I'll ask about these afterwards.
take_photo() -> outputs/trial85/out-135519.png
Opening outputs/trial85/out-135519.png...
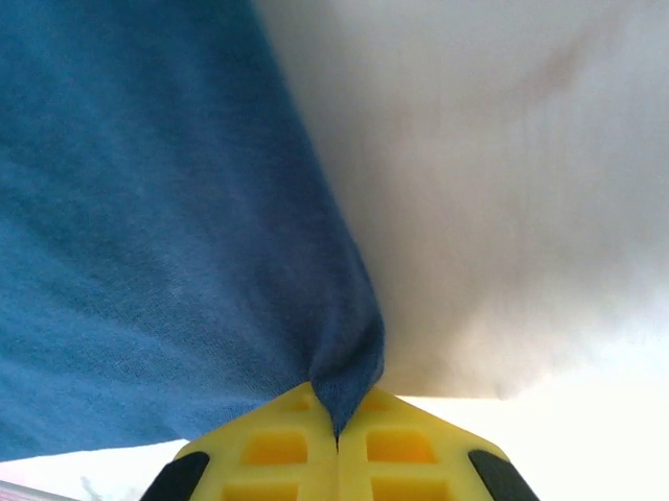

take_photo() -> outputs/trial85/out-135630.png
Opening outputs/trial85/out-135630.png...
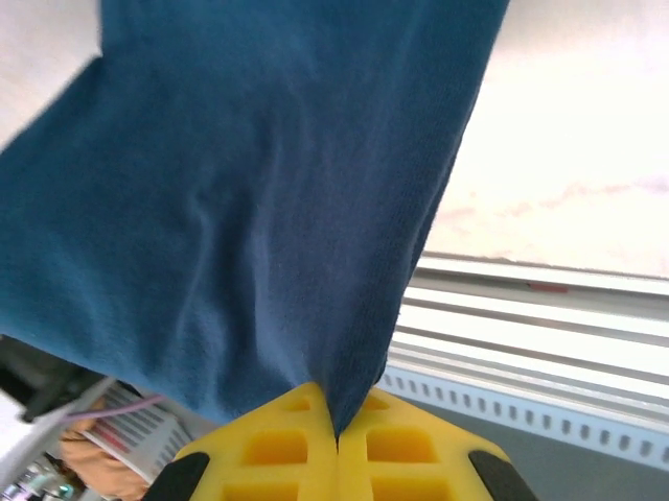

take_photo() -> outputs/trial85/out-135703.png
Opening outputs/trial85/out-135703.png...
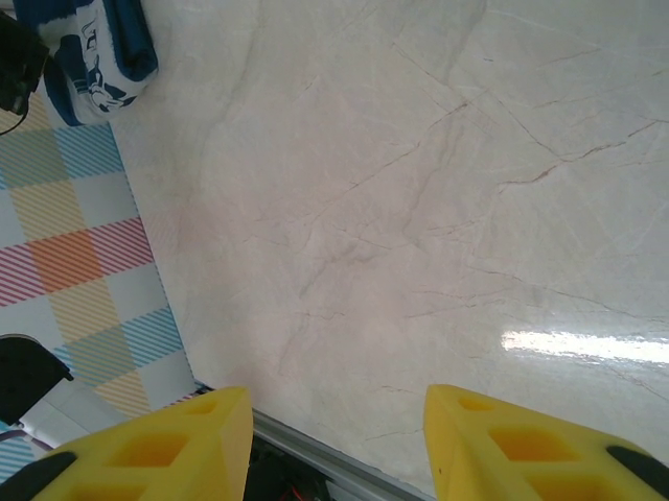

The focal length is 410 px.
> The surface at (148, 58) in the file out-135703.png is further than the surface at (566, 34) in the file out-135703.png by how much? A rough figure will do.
Roughly 293mm
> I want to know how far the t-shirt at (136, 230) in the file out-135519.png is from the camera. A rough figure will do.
Roughly 73mm
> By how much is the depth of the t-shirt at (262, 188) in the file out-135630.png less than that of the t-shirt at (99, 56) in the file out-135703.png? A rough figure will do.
279mm
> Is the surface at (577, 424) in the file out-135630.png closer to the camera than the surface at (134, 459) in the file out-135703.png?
No
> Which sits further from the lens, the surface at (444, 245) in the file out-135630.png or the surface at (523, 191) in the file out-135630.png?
The surface at (444, 245) in the file out-135630.png
